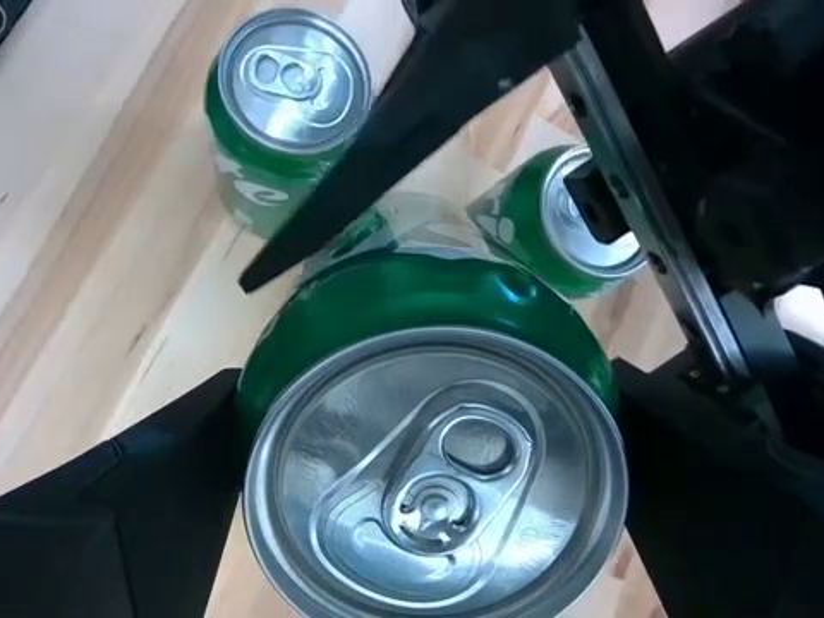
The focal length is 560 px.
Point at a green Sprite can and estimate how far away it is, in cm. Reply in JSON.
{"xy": [527, 215], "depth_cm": 22.1}
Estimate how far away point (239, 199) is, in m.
0.250
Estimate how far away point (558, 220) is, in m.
0.214
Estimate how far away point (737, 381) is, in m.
0.129
